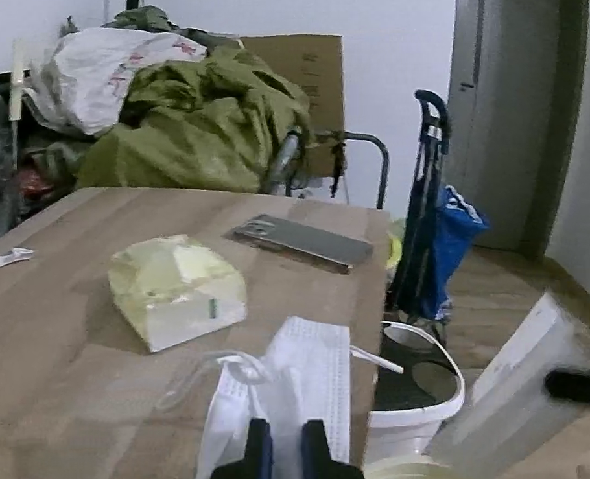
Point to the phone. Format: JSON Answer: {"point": [300, 241]}
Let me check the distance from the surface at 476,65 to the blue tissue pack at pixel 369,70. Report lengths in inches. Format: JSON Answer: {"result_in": null}
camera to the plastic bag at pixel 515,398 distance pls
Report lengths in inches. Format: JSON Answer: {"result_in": 7.4}
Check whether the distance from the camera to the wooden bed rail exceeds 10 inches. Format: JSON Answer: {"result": null}
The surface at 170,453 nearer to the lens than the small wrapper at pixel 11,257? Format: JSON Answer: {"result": true}
